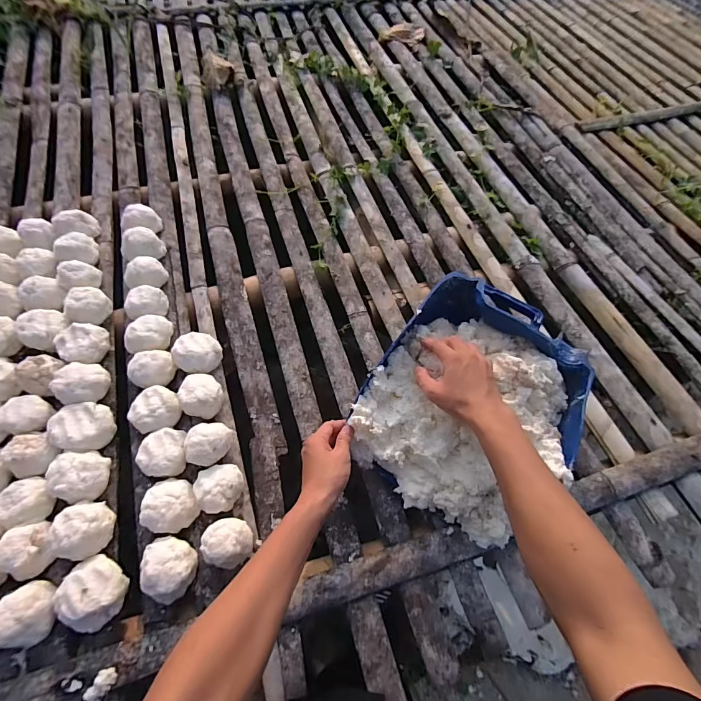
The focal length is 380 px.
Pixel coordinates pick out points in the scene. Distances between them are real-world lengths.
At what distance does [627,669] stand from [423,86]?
4.245ft

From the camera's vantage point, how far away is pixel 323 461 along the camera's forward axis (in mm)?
519

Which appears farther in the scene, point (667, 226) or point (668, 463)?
point (667, 226)

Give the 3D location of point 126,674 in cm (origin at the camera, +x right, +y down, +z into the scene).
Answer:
(-28.2, 40.8, 48.2)

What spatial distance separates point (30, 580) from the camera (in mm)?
516

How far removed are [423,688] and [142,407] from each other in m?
1.087

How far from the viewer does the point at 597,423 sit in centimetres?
64.6

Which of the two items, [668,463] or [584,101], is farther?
[584,101]

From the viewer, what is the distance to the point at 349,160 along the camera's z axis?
3.116 feet

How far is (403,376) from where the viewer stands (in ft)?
1.980

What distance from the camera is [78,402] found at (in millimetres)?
607

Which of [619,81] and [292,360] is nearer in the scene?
[292,360]

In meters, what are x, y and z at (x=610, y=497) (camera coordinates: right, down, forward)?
(0.392, 0.222, 0.577)

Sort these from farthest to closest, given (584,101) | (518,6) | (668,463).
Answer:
(518,6) → (584,101) → (668,463)

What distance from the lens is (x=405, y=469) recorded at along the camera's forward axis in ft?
1.884

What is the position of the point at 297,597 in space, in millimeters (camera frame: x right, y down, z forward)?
(-72, 334, 516)

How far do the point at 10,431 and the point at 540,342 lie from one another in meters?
0.816

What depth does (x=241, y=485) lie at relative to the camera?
0.579 meters

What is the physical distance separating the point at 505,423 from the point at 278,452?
362 mm

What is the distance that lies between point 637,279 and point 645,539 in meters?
0.513

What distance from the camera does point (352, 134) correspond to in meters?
1.006

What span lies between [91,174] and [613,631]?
1.190m

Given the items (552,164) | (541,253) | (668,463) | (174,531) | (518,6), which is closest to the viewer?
(174,531)
